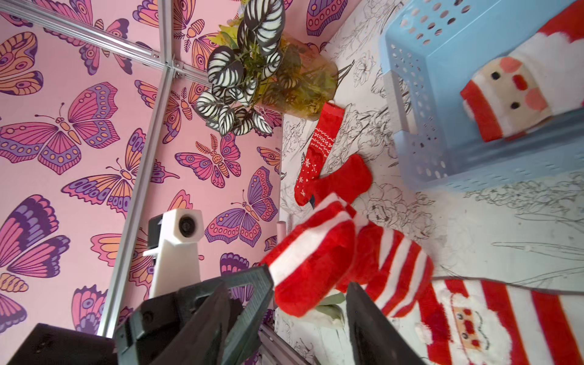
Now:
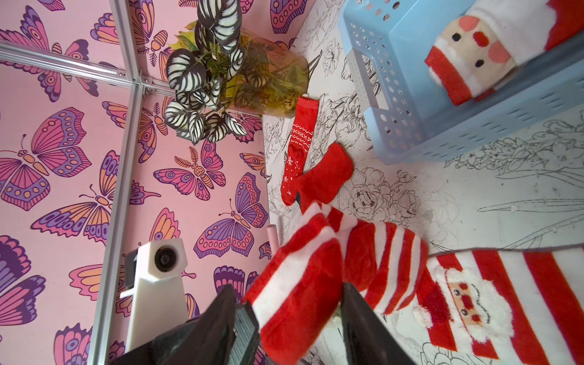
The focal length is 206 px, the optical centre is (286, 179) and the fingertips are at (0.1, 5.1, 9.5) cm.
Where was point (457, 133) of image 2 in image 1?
[485, 170]
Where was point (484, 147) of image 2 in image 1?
[507, 186]
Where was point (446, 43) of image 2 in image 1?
[484, 80]
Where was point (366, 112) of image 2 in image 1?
[397, 134]
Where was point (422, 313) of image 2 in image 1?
[424, 330]
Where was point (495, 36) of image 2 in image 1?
[534, 83]
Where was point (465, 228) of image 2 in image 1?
[477, 258]
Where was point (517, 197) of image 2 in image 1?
[532, 239]
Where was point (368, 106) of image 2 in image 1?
[400, 129]
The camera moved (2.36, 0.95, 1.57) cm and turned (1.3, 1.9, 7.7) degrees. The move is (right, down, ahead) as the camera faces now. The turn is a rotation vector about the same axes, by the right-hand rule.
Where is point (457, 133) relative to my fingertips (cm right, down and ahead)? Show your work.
In image 1: (485, 170)
Lens distortion: small, but non-square pixels can throw off triangulation
Depth ~ 14.7 cm
Right of the camera ~ 12.2 cm
Down from the camera ~ -3.1 cm
From the fingertips = (right, down, depth) - fingertips = (12.2, -3.1, 14.7) - (0.1, 5.1, 9.5) = (12.1, -8.2, 5.2) cm
Would closing now pinch that exact spot? no
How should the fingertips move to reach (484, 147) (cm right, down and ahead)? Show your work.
In image 1: (507, 186)
Lens distortion: small, but non-square pixels can throw off triangulation
Depth ~ 19.3 cm
Right of the camera ~ 18.6 cm
Down from the camera ~ -2.8 cm
From the fingertips = (right, down, depth) - fingertips = (18.6, -2.8, 19.3) - (0.1, 5.1, 9.5) = (18.5, -7.9, 9.8) cm
Would closing now pinch that exact spot? no
